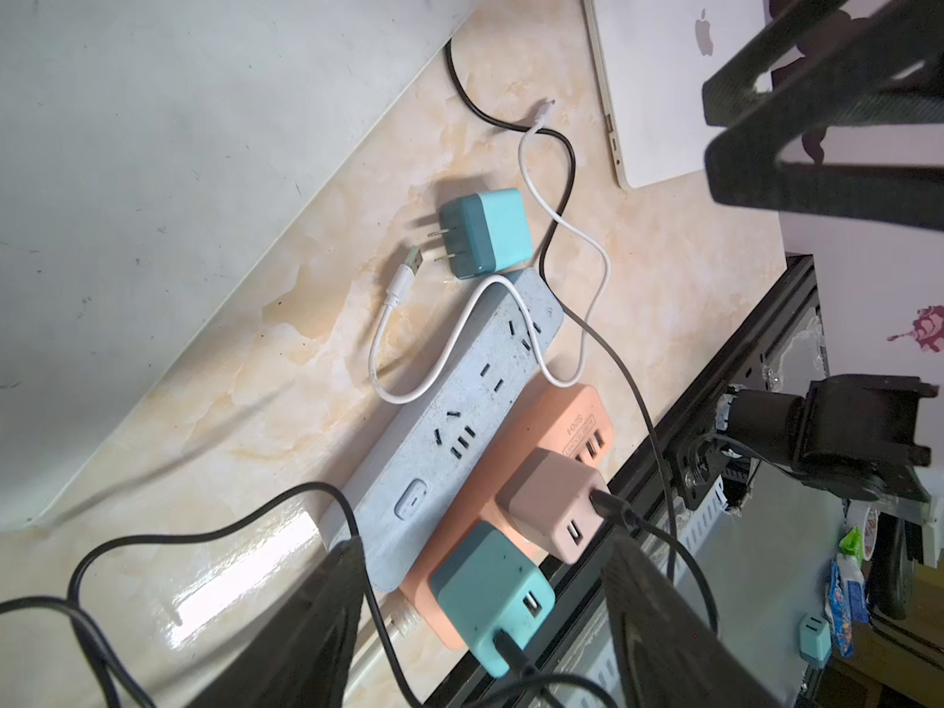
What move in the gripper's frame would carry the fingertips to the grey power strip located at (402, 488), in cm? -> 3.6 cm to the left / 5.4 cm down / 7.7 cm forward
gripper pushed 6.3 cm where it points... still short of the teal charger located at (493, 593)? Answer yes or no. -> No
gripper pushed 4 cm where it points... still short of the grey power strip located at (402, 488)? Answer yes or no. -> Yes
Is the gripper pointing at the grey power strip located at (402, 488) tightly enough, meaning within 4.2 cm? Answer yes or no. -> No
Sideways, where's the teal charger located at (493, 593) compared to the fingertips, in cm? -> 0.7 cm to the right
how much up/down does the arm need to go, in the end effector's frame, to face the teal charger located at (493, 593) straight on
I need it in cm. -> 7.7 cm down
